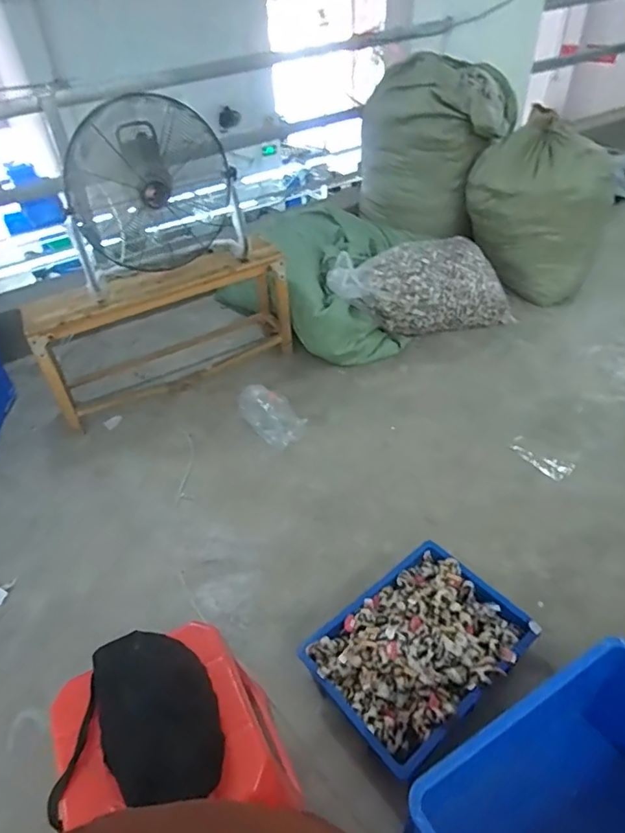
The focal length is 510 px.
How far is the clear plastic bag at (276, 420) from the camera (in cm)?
179.9
